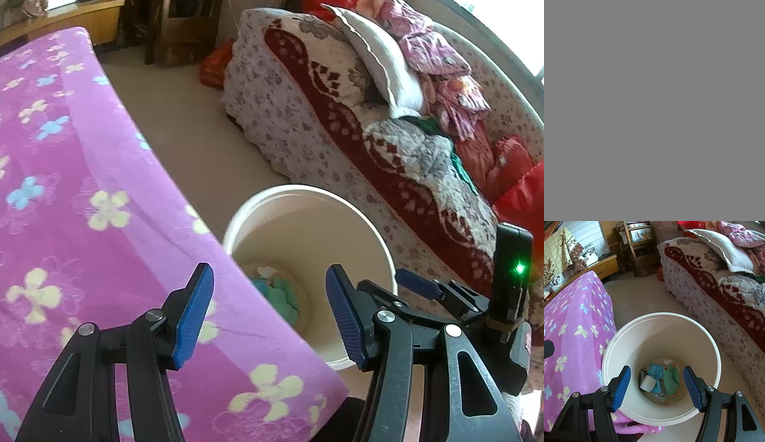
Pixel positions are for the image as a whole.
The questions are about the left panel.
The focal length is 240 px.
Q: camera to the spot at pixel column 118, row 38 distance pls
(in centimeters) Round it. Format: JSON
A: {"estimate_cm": 96}
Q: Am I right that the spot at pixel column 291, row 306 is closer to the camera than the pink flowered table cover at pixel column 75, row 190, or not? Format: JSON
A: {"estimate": false}
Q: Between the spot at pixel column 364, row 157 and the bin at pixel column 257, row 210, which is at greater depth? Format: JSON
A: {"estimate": "spot at pixel column 364, row 157"}
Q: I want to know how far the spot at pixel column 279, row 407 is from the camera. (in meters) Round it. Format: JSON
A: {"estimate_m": 0.13}
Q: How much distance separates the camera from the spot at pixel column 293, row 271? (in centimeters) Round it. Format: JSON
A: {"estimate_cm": 53}
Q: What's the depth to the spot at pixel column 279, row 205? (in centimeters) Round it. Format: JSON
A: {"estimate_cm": 37}
